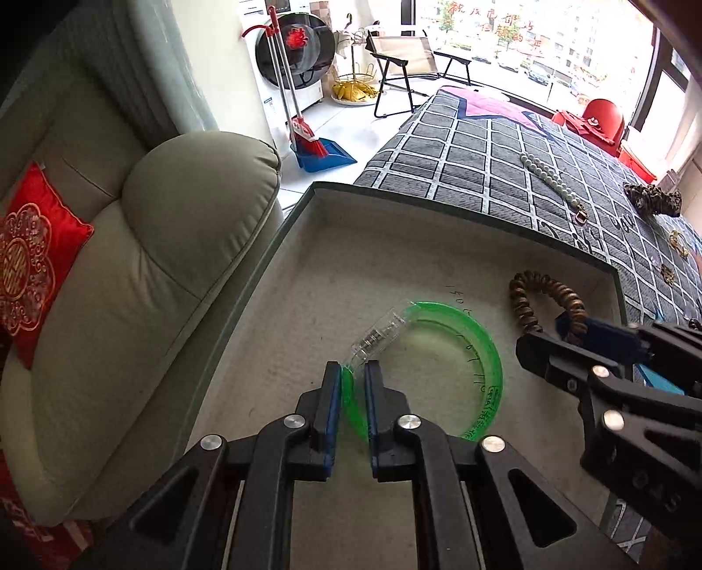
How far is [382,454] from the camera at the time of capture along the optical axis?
7.0 centimetres

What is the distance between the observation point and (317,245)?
161 mm

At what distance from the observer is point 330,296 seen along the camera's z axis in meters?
0.150

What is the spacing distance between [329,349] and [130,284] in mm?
328

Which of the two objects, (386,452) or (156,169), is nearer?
(386,452)

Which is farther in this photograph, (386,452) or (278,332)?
(278,332)

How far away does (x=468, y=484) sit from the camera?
63 millimetres

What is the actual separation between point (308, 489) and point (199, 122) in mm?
791

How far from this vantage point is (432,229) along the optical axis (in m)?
0.146

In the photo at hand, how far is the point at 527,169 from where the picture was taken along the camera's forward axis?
212mm

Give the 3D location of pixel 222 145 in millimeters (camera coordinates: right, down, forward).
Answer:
(-205, -242, 336)

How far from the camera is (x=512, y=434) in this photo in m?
0.108

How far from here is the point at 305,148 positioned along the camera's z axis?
39.44 inches

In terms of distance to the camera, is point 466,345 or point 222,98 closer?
point 466,345

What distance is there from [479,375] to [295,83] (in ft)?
5.659

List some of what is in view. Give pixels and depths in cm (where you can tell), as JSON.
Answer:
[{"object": "translucent green bangle", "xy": [487, 347]}, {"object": "box", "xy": [382, 200], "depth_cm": 14.8}, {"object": "shallow felt-lined tray", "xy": [307, 246], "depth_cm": 15.7}]

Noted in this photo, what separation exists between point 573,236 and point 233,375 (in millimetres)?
262

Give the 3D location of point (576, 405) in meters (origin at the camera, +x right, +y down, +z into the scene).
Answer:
(0.129, 0.061, 0.109)
